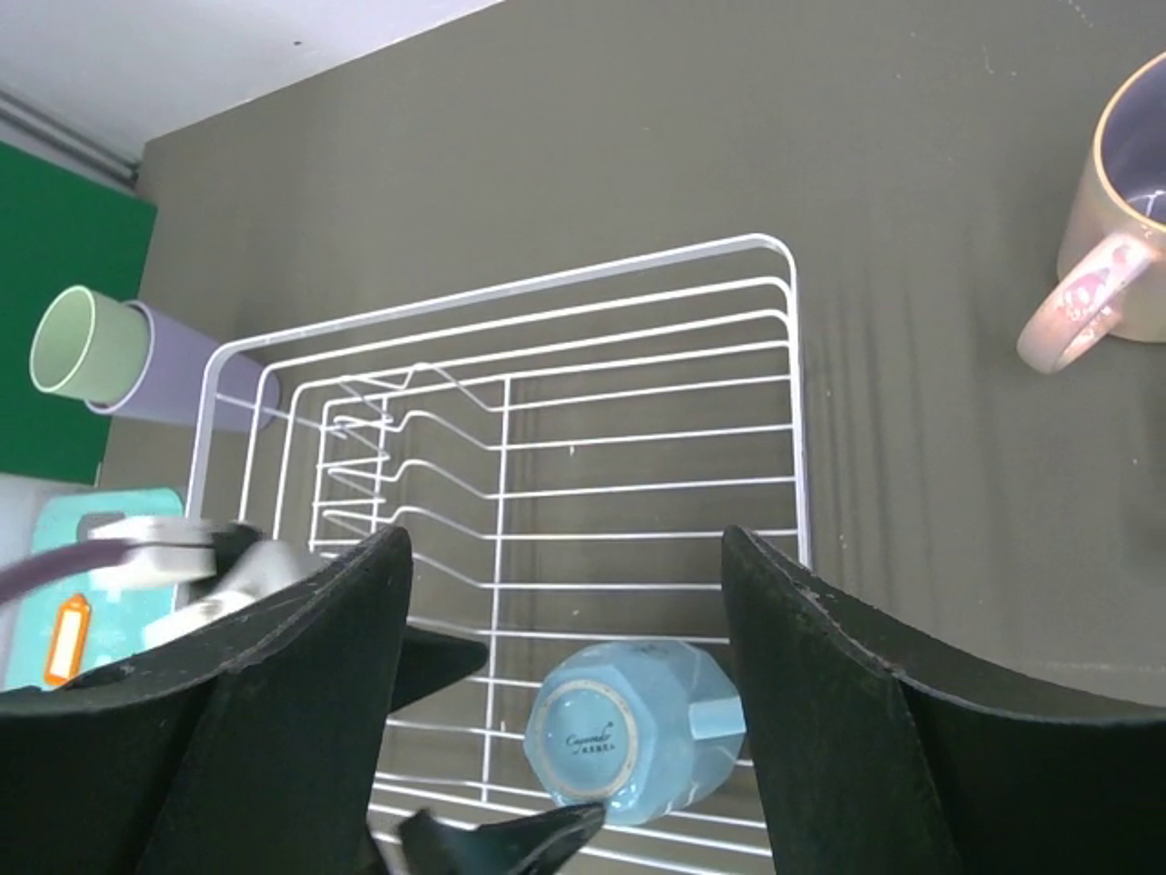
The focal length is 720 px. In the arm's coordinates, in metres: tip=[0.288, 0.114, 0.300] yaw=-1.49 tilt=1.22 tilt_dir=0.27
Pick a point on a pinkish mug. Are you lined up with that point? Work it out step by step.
Pinkish mug: at (1112, 263)
Going straight down, the gripper lands at: (803, 618)
Error right in the image ≈ 0.148 m
Error up in the image ≈ 0.125 m
Image right, in the arm's axes = (cos(yaw), sin(yaw)) = (cos(-1.49), sin(-1.49)) = (0.081, -0.997)
Image up, in the arm's axes = (-sin(yaw), cos(yaw)) = (0.997, 0.081)
Move = error right × image right + error up × image up = 0.148 × (0.081, -0.997) + 0.125 × (0.997, 0.081) = (0.137, -0.137) m
Target = tip + move = (0.288, 0.114) + (0.137, -0.137) = (0.425, -0.023) m
Length of the move = √(0.137² + (-0.137)²) = 0.194 m
Lined up (within 0.02 m)? 0.194 ≥ 0.02, so no
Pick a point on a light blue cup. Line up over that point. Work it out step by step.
Light blue cup: at (638, 720)
Going straight down, the gripper lands at: (803, 618)
Error right in the image ≈ -0.046 m
Error up in the image ≈ -0.046 m
Image right, in the arm's axes = (cos(yaw), sin(yaw)) = (cos(-1.49), sin(-1.49)) = (0.081, -0.997)
Image up, in the arm's axes = (-sin(yaw), cos(yaw)) = (0.997, 0.081)
Move = error right × image right + error up × image up = -0.046 × (0.081, -0.997) + (-0.046) × (0.997, 0.081) = (-0.050, 0.042) m
Target = tip + move = (0.288, 0.114) + (-0.050, 0.042) = (0.238, 0.156) m
Length of the move = √((-0.050)² + 0.042²) = 0.065 m
Lined up already (within 0.02 m)? 0.065 ≥ 0.02, so no
